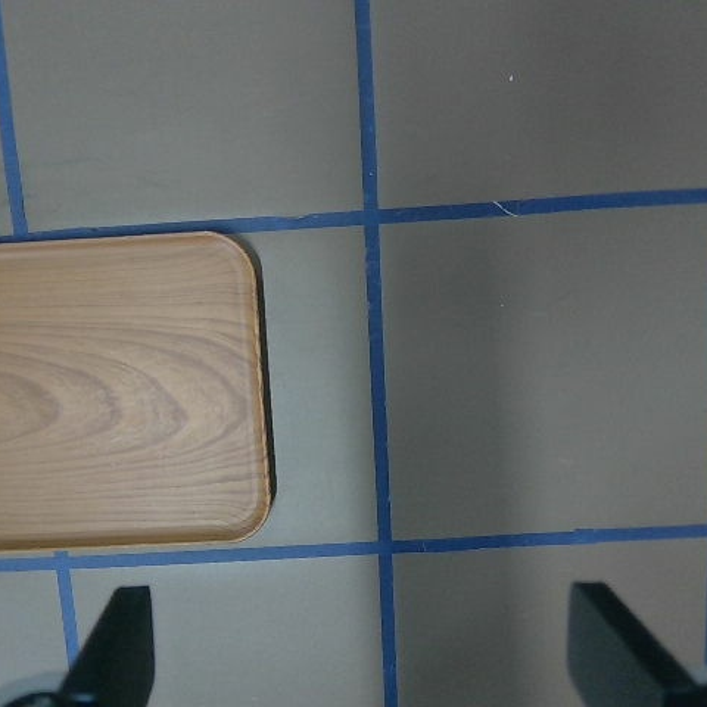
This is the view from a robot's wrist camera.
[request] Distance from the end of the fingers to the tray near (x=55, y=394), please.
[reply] Close to 385 mm.
